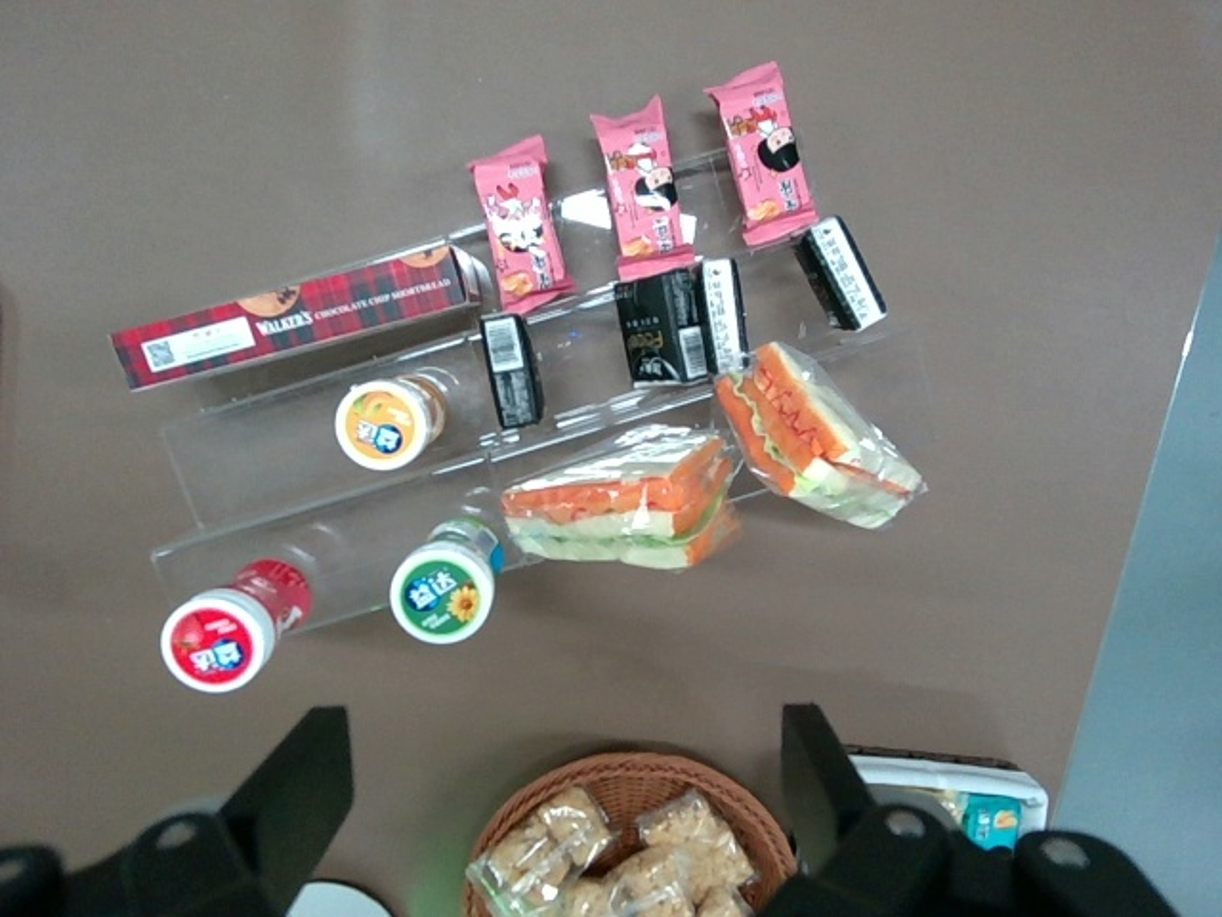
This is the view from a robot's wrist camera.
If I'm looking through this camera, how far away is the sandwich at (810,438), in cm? 38.6 centimeters.
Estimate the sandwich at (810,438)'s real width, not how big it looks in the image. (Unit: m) 0.066 meters.
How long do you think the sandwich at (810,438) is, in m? 0.137 meters.
